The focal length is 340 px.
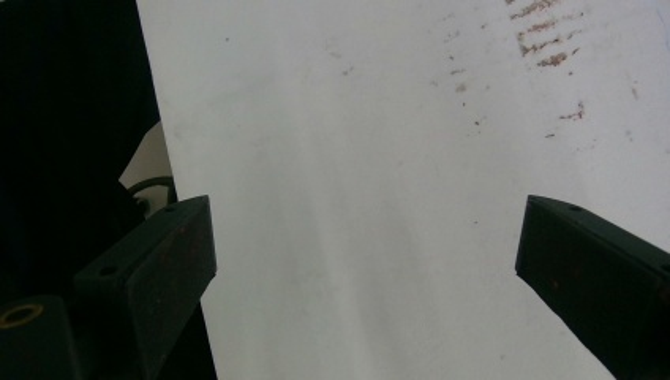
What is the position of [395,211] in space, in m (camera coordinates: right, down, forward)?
(0.036, 0.013, 0.201)

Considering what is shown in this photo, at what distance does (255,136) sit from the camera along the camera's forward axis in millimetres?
212

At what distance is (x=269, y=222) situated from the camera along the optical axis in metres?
0.208

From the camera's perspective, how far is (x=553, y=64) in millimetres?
197

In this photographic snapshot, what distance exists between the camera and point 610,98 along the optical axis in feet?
0.633

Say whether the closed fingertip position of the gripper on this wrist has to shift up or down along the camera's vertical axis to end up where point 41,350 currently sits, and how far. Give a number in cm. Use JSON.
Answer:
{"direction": "down", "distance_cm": 1.7}

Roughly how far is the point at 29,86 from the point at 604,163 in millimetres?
465

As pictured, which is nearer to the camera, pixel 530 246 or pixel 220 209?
pixel 530 246

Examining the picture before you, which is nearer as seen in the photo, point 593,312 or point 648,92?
point 593,312

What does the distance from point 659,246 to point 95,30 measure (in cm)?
50.2

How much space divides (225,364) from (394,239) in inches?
4.98

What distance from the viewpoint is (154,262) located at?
68 millimetres

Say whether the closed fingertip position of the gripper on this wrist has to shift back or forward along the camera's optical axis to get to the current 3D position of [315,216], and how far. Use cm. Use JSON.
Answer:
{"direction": "forward", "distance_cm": 9.4}

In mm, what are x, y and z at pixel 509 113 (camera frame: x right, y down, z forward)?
(101, -44, 198)

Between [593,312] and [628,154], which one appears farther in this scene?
[628,154]

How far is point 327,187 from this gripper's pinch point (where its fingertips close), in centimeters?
9.5

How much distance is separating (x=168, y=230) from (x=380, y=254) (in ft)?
0.469

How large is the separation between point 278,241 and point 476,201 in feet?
0.387

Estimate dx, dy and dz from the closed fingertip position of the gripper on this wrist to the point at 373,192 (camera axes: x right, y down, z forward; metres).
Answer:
(0.014, -0.005, 0.091)

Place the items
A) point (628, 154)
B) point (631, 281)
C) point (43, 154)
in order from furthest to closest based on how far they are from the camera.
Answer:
1. point (43, 154)
2. point (628, 154)
3. point (631, 281)

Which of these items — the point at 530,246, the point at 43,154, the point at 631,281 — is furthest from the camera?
the point at 43,154

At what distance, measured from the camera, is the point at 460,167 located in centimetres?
19.9

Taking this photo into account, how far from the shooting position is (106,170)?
394 millimetres

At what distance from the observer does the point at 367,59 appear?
0.209 metres

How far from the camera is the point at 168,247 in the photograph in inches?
2.88

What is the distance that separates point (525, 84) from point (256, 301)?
20.3cm

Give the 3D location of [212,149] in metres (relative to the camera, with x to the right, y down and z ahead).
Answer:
(-0.076, -0.025, 0.215)
